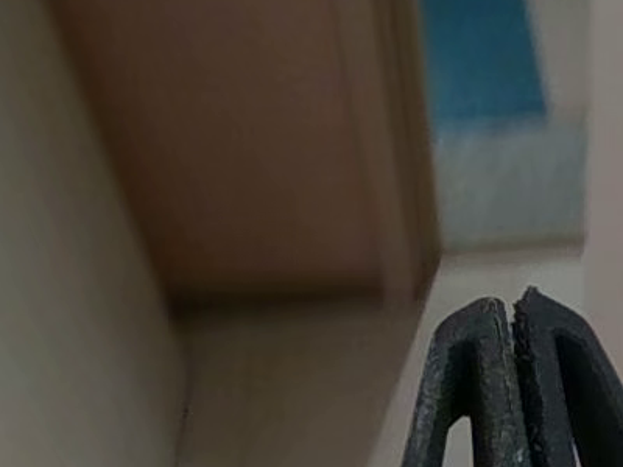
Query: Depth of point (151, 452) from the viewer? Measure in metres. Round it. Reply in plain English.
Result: In this image, the depth of point (151, 452) is roughly 1.02 metres.
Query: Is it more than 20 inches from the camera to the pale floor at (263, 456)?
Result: Yep.
